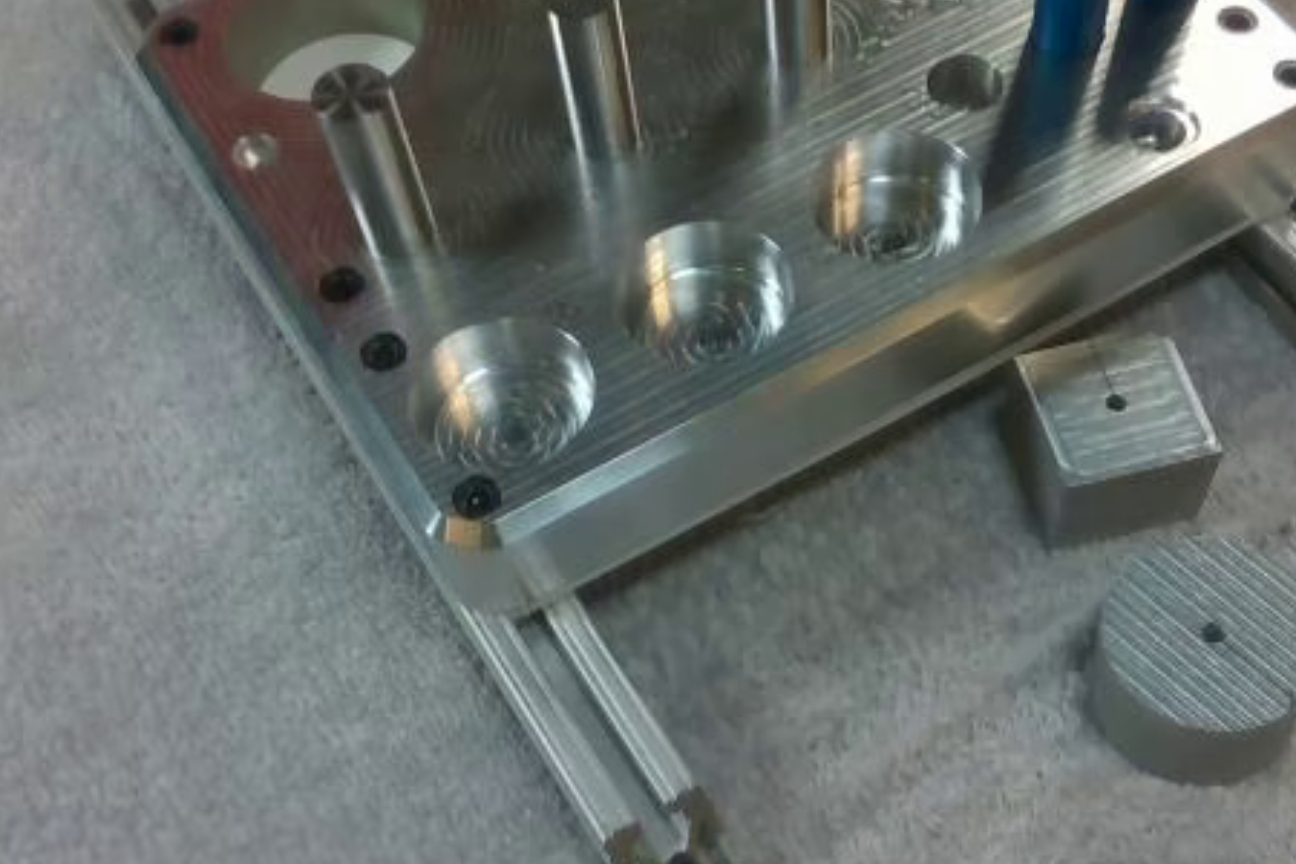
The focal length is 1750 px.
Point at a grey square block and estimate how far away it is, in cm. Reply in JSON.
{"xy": [1113, 436], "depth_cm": 41.1}
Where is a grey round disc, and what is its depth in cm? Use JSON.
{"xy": [1208, 629], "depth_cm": 38.7}
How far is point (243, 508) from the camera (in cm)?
44.0
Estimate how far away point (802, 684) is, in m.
0.413
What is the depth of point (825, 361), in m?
0.392
